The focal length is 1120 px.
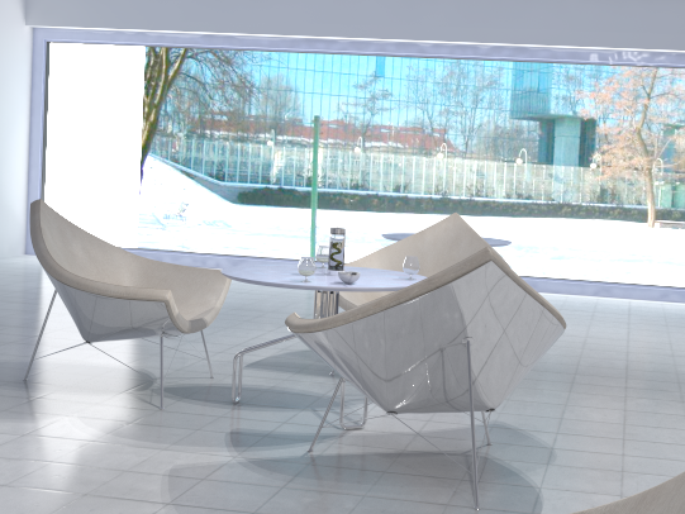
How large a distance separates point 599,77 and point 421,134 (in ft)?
5.94

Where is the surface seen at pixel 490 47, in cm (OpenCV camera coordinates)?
(121, -172, 910)

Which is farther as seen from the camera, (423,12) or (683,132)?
(683,132)

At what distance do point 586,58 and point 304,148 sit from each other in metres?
3.37

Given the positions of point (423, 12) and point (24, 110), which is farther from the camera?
point (24, 110)

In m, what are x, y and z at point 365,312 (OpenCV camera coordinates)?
(0.07, 0.16, 3.30)

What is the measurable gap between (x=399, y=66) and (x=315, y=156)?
1.22m

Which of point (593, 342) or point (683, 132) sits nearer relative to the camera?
point (593, 342)

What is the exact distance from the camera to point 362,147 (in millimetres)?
11117

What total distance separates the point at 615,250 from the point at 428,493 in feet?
24.8

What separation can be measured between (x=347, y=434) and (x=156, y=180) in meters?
7.98

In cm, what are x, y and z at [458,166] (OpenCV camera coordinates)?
(114, -88, 1088)

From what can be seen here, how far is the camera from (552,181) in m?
10.7

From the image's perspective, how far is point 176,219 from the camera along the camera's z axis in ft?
38.3

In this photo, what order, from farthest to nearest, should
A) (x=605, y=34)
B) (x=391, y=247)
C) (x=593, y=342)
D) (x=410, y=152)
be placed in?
(x=410, y=152) > (x=605, y=34) > (x=593, y=342) > (x=391, y=247)

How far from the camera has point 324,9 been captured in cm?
929

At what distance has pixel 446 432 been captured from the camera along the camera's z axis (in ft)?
13.7

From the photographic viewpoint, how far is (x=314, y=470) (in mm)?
3606

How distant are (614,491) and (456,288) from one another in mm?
863

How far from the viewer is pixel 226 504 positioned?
3.23m

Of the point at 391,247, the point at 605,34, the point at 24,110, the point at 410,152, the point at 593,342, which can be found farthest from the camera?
the point at 410,152

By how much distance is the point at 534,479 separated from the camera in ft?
11.8

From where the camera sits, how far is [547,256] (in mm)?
10725
